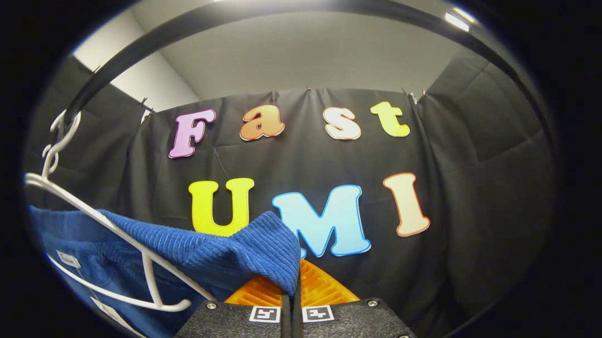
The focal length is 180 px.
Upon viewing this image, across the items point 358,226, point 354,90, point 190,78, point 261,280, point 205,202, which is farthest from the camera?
point 190,78

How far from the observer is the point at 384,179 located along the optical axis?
0.72 meters

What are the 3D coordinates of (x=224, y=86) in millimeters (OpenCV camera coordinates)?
(-1197, -1528, 2414)

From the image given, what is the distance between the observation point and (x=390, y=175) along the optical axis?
0.73m

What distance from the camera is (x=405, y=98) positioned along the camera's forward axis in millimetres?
1012

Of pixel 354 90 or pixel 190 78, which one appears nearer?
pixel 354 90

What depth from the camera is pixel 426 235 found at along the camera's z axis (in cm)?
59.3

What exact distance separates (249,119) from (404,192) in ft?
2.85

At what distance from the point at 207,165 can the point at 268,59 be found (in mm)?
2065

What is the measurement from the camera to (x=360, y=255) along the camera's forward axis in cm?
56.0

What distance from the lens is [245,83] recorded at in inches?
95.52

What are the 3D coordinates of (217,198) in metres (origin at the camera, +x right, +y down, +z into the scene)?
(-0.365, 0.146, 0.713)

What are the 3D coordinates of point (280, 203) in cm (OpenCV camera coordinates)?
(-7.8, 15.0, 67.5)

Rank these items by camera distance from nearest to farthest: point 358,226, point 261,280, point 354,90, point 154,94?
point 261,280
point 358,226
point 354,90
point 154,94

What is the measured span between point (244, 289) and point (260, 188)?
0.66m

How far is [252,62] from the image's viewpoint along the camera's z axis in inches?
78.68

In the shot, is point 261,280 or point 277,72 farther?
point 277,72

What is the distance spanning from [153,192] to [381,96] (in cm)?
147.8

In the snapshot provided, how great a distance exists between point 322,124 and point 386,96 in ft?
1.88

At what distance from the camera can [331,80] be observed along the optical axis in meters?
2.46

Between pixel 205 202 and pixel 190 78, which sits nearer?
pixel 205 202

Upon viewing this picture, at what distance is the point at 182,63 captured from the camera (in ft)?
5.54

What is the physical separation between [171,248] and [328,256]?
1.949ft
